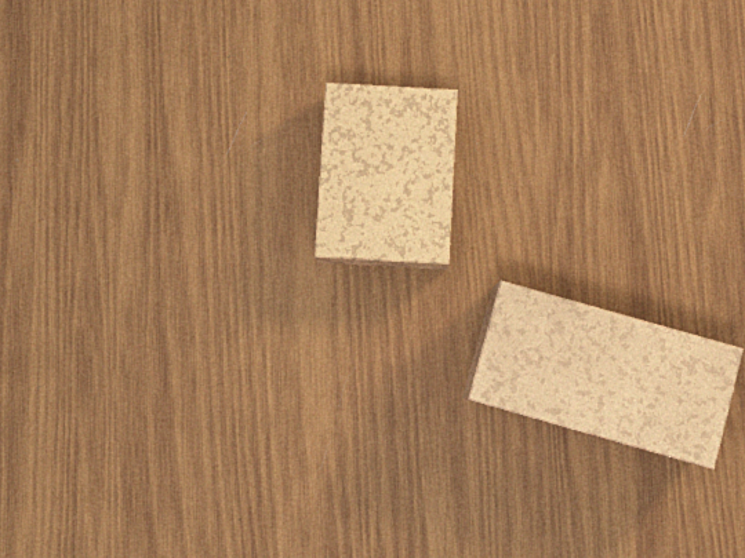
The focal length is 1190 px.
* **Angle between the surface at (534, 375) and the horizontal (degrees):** 0
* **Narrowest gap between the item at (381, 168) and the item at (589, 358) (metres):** 0.024
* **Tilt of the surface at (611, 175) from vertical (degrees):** 90
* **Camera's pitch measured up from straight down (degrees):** 5
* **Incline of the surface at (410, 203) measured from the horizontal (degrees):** 0
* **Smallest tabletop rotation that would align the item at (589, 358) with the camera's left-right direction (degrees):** 16
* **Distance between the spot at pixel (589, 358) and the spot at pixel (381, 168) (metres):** 0.133
